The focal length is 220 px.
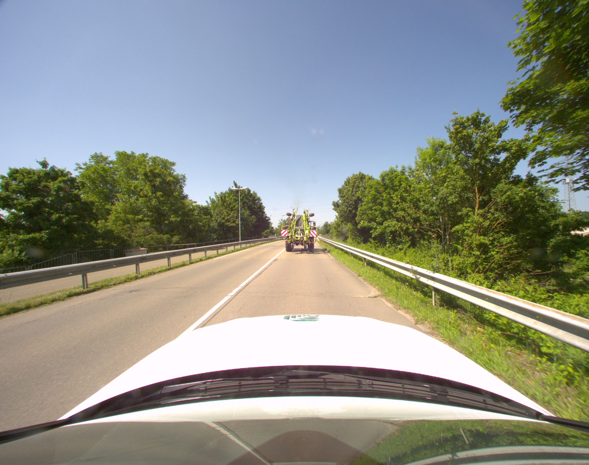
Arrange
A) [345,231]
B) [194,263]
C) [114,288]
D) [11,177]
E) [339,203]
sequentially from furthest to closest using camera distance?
[345,231] > [339,203] > [11,177] > [194,263] > [114,288]

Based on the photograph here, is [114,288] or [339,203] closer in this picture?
[114,288]

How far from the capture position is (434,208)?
1085 centimetres

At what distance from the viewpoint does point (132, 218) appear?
2073 cm

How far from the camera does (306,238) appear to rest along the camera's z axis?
15.7 metres

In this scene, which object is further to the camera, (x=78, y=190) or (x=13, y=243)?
(x=78, y=190)

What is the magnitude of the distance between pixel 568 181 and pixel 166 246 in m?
24.4

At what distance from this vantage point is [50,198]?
13.8 metres

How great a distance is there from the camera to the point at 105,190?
112 feet

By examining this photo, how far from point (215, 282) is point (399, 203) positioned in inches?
510

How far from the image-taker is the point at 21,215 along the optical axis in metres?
15.2

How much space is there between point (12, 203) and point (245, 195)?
37.8 meters

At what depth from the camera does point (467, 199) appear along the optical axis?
10.6 metres

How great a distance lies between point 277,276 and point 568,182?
23.0ft

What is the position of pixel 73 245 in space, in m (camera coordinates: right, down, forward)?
(-14.65, 0.93, 14.35)

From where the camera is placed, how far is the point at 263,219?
4953cm

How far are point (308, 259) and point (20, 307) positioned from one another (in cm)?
1005

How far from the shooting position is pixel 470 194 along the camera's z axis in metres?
9.87

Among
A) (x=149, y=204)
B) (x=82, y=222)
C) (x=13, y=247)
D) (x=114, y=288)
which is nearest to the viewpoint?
(x=114, y=288)

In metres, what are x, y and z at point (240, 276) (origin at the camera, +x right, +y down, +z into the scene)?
(-2.08, 1.60, 7.90)

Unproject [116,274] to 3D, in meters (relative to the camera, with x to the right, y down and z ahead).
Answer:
(-8.50, 2.00, 10.27)

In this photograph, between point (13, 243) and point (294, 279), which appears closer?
point (294, 279)

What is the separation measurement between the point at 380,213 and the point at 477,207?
27.8 ft
